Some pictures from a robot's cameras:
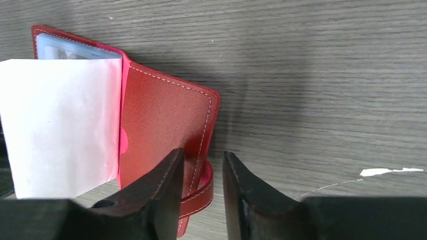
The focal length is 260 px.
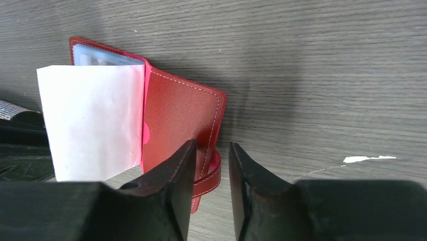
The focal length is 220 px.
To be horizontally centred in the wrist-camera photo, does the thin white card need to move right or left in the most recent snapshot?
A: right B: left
A: right
